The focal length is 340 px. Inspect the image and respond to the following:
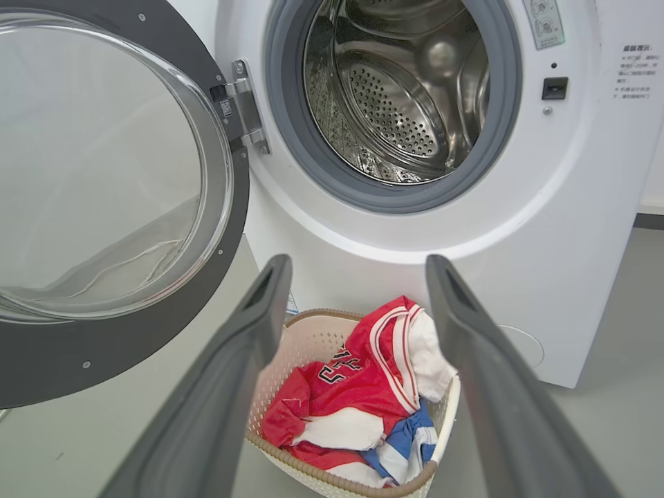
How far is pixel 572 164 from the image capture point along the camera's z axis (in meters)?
0.35

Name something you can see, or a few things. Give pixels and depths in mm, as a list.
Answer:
- hinge (244, 111): 527 mm

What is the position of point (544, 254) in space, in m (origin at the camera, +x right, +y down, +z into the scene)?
(0.270, 0.006, 0.418)

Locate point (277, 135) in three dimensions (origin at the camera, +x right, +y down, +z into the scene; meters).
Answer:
(-0.088, -0.182, 0.548)

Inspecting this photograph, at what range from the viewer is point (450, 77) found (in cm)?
71.2

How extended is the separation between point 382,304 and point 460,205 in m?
0.24

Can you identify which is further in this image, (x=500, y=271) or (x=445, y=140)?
(x=445, y=140)

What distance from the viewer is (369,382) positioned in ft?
1.84

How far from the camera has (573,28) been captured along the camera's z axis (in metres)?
0.30

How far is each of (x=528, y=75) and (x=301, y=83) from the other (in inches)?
12.60

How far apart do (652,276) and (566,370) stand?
43.6cm

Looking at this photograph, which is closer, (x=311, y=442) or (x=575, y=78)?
(x=575, y=78)

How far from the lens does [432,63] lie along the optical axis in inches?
28.12

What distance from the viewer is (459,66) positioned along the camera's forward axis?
0.69 metres

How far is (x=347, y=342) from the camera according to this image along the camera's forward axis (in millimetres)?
600

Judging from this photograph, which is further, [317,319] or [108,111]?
[317,319]

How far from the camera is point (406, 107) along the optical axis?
788 mm

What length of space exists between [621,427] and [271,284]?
26.10 inches
